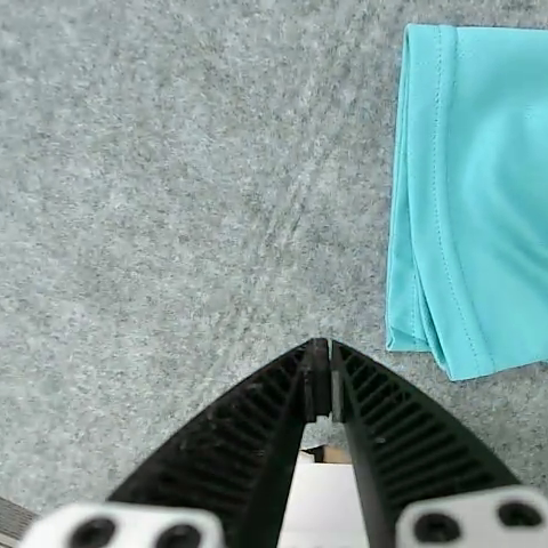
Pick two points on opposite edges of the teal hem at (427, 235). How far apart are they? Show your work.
True size ~ 13.9 cm
Endpoints: (405, 42), (442, 366)
Size in the image = sqrt((442 - 405)**2 + (366 - 42)**2) = 326 px
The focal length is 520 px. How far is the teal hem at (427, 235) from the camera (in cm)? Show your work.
Depth = focal length * true size / size in the image = 520 * 13.9 / 326 = 22.2 cm
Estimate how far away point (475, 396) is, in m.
0.249
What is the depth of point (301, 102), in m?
0.220
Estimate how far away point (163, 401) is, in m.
0.252
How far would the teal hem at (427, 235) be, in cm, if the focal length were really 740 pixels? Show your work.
Depth = focal length * true size / size in the image = 740 * 13.9 / 326 = 31.6 cm
